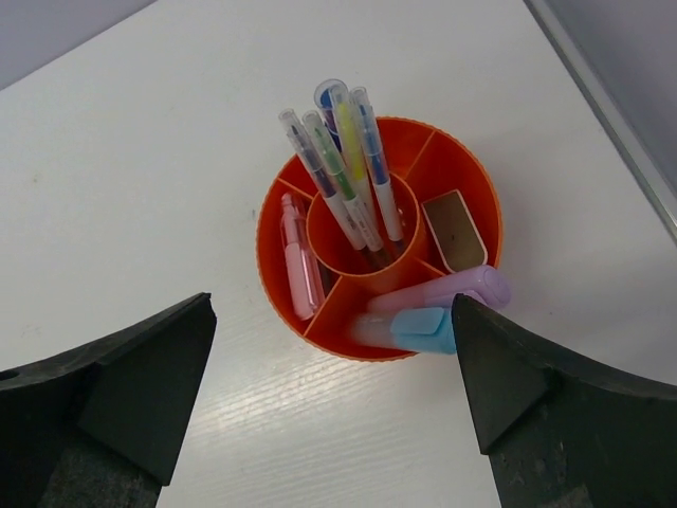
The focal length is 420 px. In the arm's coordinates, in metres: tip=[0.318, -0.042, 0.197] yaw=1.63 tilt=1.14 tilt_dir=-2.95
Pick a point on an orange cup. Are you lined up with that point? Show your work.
Orange cup: pixel (431, 164)
Where the gripper would land, going straight down: (383, 324)
Error right in the picture ~ 0.029 m
Error up in the picture ~ 0.100 m
Picture right, in the arm's axes = (cos(yaw), sin(yaw)) = (cos(1.63), sin(1.63)) = (-0.059, 0.998)
Picture up, in the arm's axes = (-sin(yaw), cos(yaw)) = (-0.998, -0.059)
Move = error right * picture right + error up * picture up = 0.029 * (-0.059, 0.998) + 0.100 * (-0.998, -0.059) = (-0.102, 0.023) m
New position = tip + move = (0.318, -0.042) + (-0.102, 0.023) = (0.216, -0.019) m
Distance to move = sqrt((-0.102)**2 + 0.023**2) = 0.105 m
Lined up (within 0.02 m)? 0.105 >= 0.02, so no
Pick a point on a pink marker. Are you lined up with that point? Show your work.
Pink marker: pixel (302, 264)
Where the gripper would land, going straight down: (383, 324)
Error right in the picture ~ -0.051 m
Error up in the picture ~ 0.037 m
Picture right, in the arm's axes = (cos(yaw), sin(yaw)) = (cos(1.63), sin(1.63)) = (-0.059, 0.998)
Picture up, in the arm's axes = (-sin(yaw), cos(yaw)) = (-0.998, -0.059)
Move = error right * picture right + error up * picture up = -0.051 * (-0.059, 0.998) + 0.037 * (-0.998, -0.059) = (-0.034, -0.053) m
New position = tip + move = (0.318, -0.042) + (-0.034, -0.053) = (0.284, -0.095) m
Distance to move = sqrt((-0.034)**2 + (-0.053)**2) = 0.063 m
Lined up (within 0.02 m)? 0.063 >= 0.02, so no
